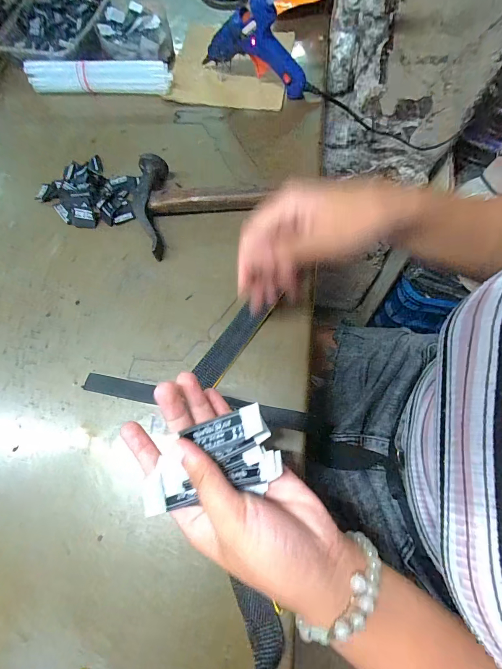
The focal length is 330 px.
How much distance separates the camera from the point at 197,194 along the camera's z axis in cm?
35.9

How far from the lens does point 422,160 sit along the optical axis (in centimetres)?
53.5

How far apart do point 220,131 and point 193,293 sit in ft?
0.776

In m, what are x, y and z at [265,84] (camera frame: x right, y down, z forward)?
(0.019, -0.339, 0.446)

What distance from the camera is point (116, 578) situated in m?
0.254

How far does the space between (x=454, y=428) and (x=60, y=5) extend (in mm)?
727

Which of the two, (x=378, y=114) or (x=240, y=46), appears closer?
(x=240, y=46)

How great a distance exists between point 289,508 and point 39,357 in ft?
0.894

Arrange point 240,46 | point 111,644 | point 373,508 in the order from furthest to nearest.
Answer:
point 240,46 > point 373,508 > point 111,644

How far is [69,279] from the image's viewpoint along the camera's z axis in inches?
13.87

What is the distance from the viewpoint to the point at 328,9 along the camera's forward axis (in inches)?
18.79

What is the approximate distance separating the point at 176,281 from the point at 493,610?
0.329 m

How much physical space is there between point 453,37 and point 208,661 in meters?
0.645

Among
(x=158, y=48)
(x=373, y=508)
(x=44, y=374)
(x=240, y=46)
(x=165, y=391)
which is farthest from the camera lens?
(x=158, y=48)

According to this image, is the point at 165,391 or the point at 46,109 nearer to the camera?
the point at 165,391

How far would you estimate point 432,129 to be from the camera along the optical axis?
0.480 m

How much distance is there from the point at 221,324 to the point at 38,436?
192mm

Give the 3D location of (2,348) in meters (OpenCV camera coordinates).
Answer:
(-0.243, 0.014, 0.322)

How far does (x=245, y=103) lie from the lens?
1.433ft

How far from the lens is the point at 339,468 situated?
0.389 m

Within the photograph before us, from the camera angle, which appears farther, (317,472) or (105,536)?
(317,472)

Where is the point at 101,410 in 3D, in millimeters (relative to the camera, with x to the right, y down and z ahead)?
(-136, 69, 300)

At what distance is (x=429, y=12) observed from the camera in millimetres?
357
